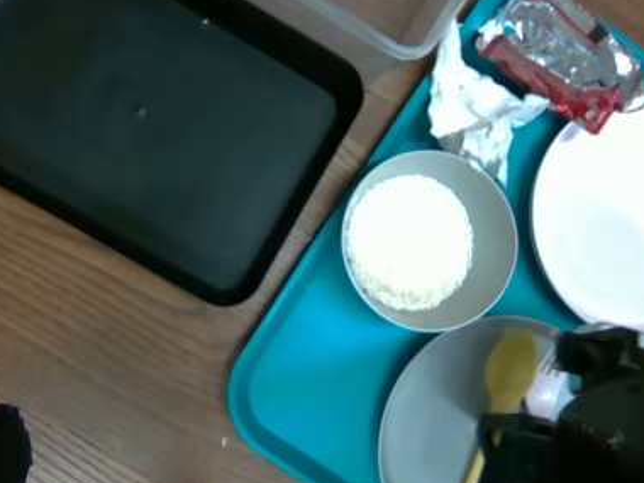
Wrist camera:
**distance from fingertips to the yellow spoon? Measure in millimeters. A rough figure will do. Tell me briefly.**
349 millimetres in a straight line.

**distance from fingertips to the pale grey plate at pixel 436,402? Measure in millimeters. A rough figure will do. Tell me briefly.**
334 millimetres in a straight line.

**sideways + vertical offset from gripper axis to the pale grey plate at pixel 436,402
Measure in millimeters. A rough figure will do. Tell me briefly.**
Move 107 millimetres to the right and 209 millimetres down.

